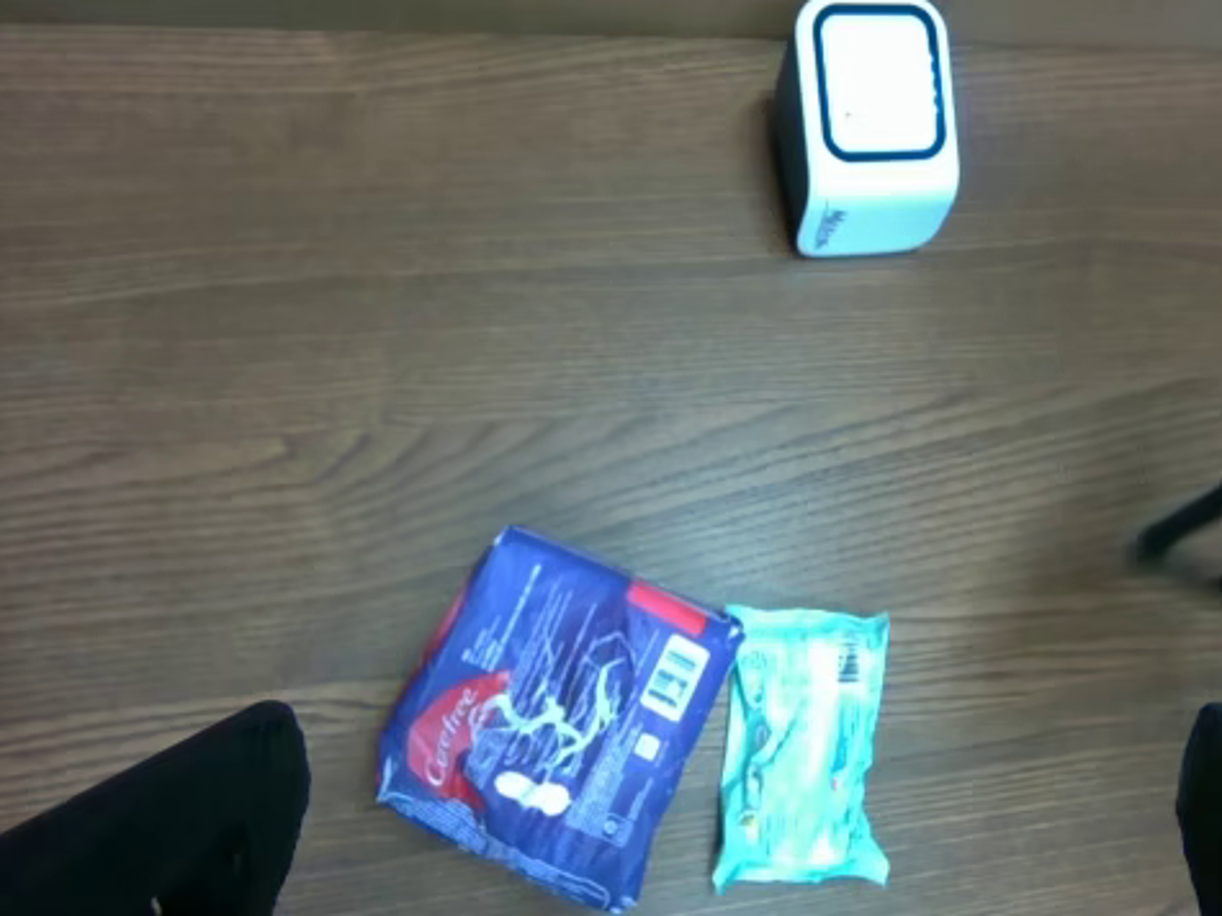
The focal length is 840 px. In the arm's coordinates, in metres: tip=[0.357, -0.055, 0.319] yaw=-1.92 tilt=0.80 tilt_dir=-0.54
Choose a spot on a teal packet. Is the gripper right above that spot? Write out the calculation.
Teal packet: at (796, 837)
Where the gripper would land: (602, 741)
Offset right in the picture ≈ 0.091 m
Offset up in the picture ≈ -0.040 m
Picture right, in the arm's axes = (cos(yaw), sin(yaw)) = (cos(-1.92), sin(-1.92)) = (-0.342, -0.940)
Picture up, in the arm's axes = (-sin(yaw), cos(yaw)) = (0.940, -0.342)
Move = offset right × picture right + offset up × picture up = 0.091 × (-0.342, -0.940) + (-0.040) × (0.940, -0.342) = (-0.069, -0.072) m
Target = tip + move = (0.357, -0.055) + (-0.069, -0.072) = (0.288, -0.127) m
Distance to move = √((-0.069)² + (-0.072)²) = 0.100 m
Lined up (within 0.02 m)? 0.100 ≥ 0.02, so no
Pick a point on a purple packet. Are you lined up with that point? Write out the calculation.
Purple packet: at (551, 711)
Where the gripper would land: (602, 741)
Offset right in the picture ≈ -0.021 m
Offset up in the picture ≈ 0.011 m
Picture right, in the arm's axes = (cos(yaw), sin(yaw)) = (cos(-1.92), sin(-1.92)) = (-0.342, -0.940)
Picture up, in the arm's axes = (-sin(yaw), cos(yaw)) = (0.940, -0.342)
Move = offset right × picture right + offset up × picture up = -0.021 × (-0.342, -0.940) + 0.011 × (0.940, -0.342) = (0.018, 0.016) m
Target = tip + move = (0.357, -0.055) + (0.018, 0.016) = (0.375, -0.039) m
Distance to move = √(0.018² + 0.016²) = 0.024 m
Lined up (within 0.02 m)? 0.024 ≥ 0.02, so no
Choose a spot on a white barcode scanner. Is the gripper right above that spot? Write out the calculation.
White barcode scanner: at (865, 88)
Where the gripper would land: (602, 741)
Offset right in the picture ≈ 0.120 m
Offset up in the picture ≈ 0.334 m
Picture right, in the arm's axes = (cos(yaw), sin(yaw)) = (cos(-1.92), sin(-1.92)) = (-0.342, -0.940)
Picture up, in the arm's axes = (-sin(yaw), cos(yaw)) = (0.940, -0.342)
Move = offset right × picture right + offset up × picture up = 0.120 × (-0.342, -0.940) + 0.334 × (0.940, -0.342) = (0.273, -0.227) m
Target = tip + move = (0.357, -0.055) + (0.273, -0.227) = (0.630, -0.282) m
Distance to move = √(0.273² + (-0.227)²) = 0.355 m
Lined up (within 0.02 m)? 0.355 ≥ 0.02, so no
